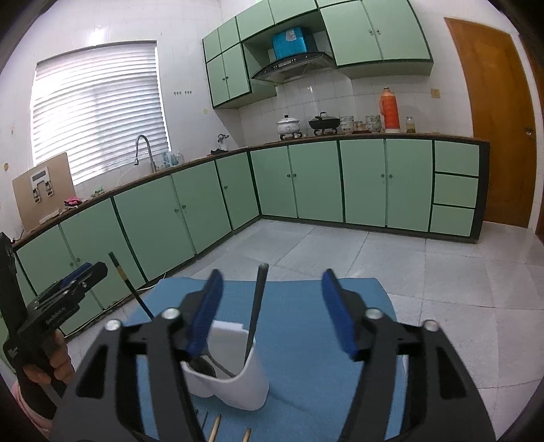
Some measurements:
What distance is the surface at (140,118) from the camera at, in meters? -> 1.53 m.
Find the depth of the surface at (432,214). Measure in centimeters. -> 120 cm.
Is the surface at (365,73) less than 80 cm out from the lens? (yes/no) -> No.
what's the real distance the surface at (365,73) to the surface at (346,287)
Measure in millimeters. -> 1843 mm.
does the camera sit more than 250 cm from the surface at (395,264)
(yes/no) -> No.
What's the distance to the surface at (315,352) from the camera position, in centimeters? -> 28 cm.
